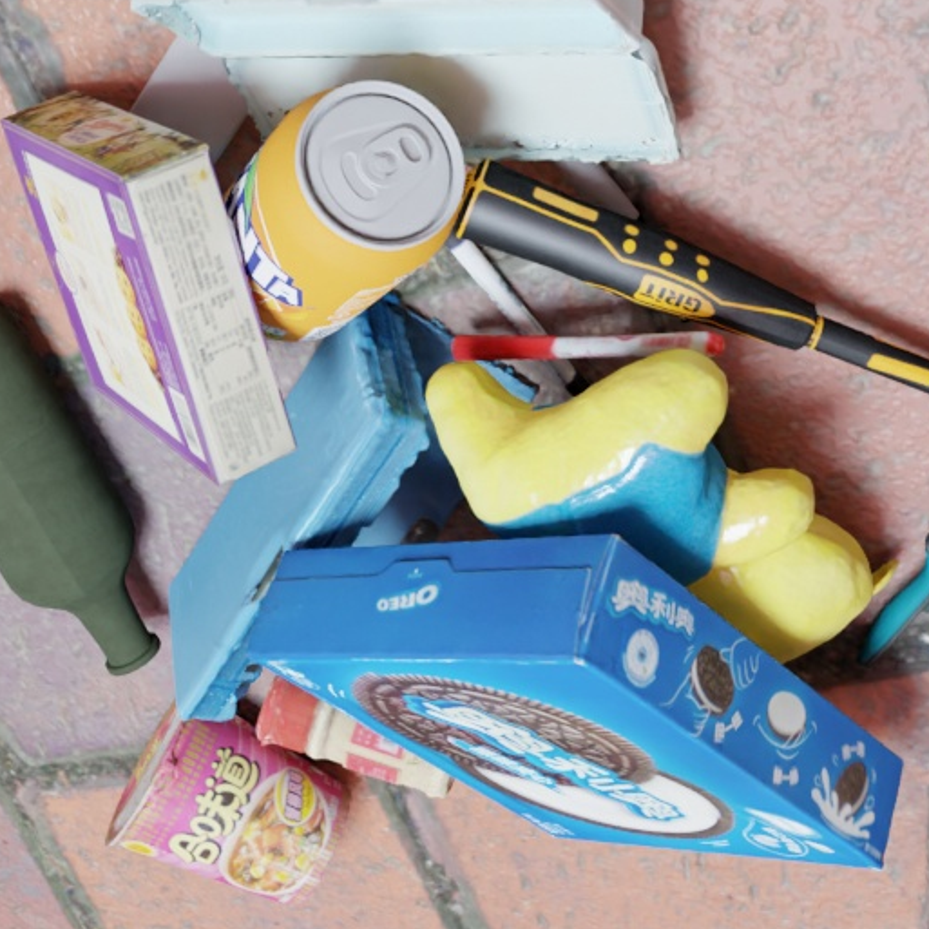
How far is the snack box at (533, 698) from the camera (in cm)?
74.3
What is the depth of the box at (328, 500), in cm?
81.9
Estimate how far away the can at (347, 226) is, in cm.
68.9
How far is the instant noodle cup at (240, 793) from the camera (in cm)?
91.3
